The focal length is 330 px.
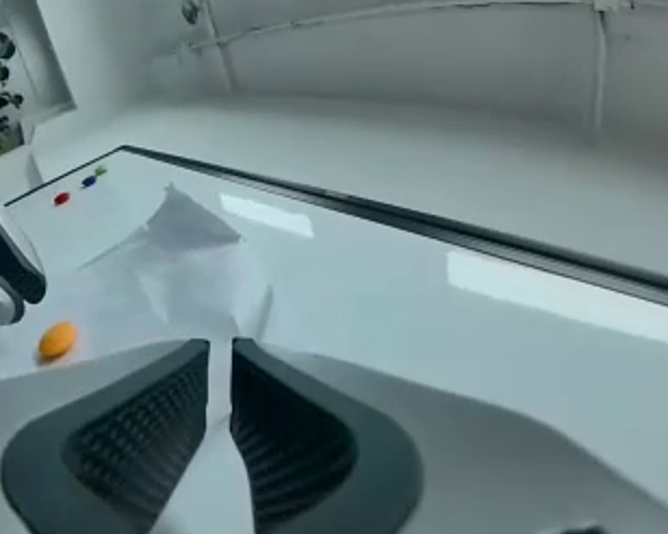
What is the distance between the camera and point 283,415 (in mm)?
86

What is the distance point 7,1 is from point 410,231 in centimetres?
507.1

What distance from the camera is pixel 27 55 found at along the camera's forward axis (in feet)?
7.337

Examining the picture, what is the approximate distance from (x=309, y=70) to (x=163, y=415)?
7.168 feet

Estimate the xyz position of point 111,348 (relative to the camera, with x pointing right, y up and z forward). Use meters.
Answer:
(-0.132, -0.058, 0.174)

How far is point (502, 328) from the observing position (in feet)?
0.551

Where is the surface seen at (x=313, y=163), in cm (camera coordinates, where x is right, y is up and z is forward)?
(-6.8, 39.6, 124.3)

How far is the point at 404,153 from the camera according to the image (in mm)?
1225

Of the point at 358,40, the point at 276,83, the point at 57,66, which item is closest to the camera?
the point at 358,40

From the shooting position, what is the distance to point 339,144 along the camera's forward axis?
134.8cm

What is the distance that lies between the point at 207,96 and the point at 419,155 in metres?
2.151

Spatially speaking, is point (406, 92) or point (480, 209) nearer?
point (480, 209)

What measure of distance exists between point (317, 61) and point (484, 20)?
1.008 m

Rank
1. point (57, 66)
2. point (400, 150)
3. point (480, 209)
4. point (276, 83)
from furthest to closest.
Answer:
1. point (57, 66)
2. point (276, 83)
3. point (400, 150)
4. point (480, 209)

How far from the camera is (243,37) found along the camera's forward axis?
1.929m

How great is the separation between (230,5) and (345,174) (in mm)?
2008

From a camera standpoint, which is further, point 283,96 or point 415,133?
point 283,96

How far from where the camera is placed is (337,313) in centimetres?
18.8

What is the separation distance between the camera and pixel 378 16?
1.405m

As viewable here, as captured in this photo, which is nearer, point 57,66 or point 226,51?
point 226,51

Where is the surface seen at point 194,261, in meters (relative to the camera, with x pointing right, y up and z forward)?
(-0.097, 0.001, 0.218)

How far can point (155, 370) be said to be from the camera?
0.083 meters

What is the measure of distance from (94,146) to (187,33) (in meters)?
1.403
